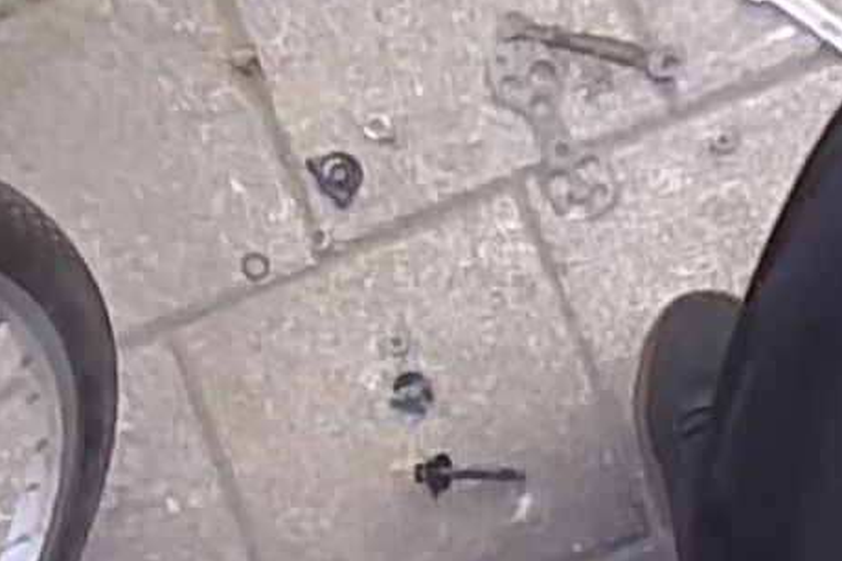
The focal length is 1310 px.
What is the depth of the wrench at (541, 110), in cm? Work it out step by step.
Opposite edges: (501, 34), (599, 217)
True size across the view ~ 13.7 cm
Size in pixels = sqrt((599 - 501)**2 + (217 - 34)**2) = 208 px
Depth = focal length * true size / size in pixels = 1310 * 13.7 / 208 = 86.3 cm
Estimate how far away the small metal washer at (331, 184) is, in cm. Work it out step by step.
Opposite edges: (338, 150), (338, 210)
True size across the view ~ 4.0 cm
Size in pixels = 210 - 150 = 60 px
Depth = focal length * true size / size in pixels = 1310 * 4.0 / 60 = 87.3 cm
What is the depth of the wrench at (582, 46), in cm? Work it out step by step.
Opposite edges: (500, 27), (679, 69)
True size across the view ~ 12.2 cm
Size in pixels = sqrt((679 - 500)**2 + (69 - 27)**2) = 184 px
Depth = focal length * true size / size in pixels = 1310 * 12.2 / 184 = 86.9 cm
